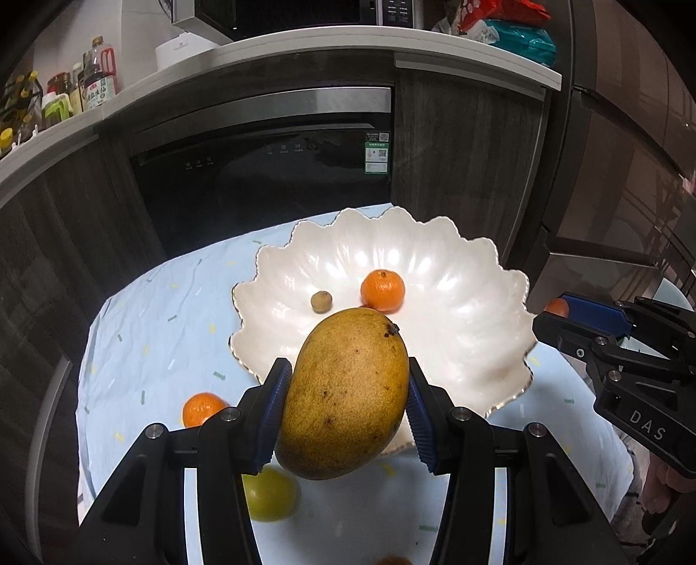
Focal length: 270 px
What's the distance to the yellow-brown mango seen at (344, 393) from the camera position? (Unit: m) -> 0.088 m, roughly.
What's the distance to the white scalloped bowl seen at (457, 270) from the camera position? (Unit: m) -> 0.297 m, roughly.
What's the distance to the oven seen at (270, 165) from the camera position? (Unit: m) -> 0.466 m, roughly.
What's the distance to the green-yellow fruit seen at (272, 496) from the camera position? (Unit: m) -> 0.136 m, roughly.
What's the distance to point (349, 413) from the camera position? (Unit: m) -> 0.086 m, roughly.
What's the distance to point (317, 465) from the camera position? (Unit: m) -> 0.082 m, roughly.
